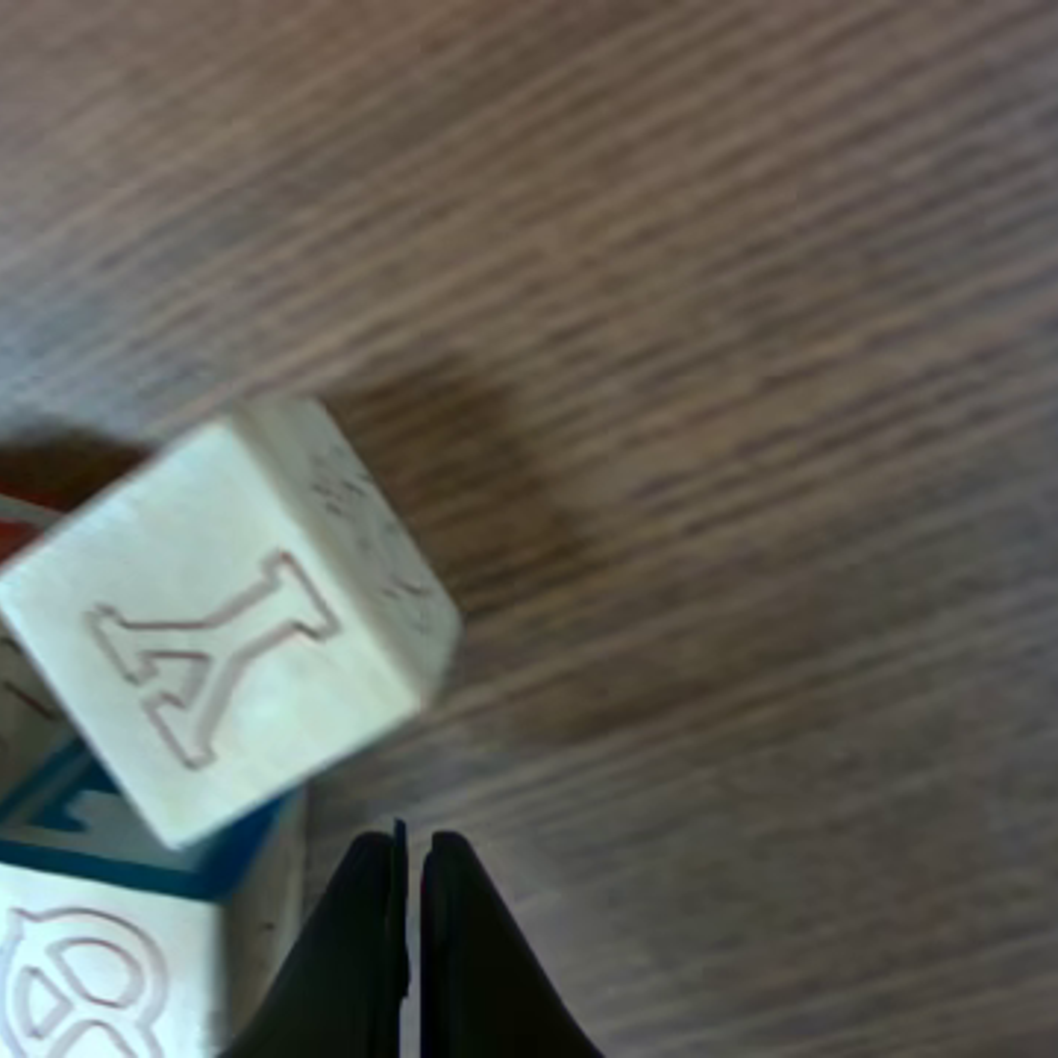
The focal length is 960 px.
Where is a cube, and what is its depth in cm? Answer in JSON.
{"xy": [227, 606], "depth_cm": 8.2}
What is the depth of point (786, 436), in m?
0.100
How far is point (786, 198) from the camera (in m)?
0.096
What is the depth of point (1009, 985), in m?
0.107
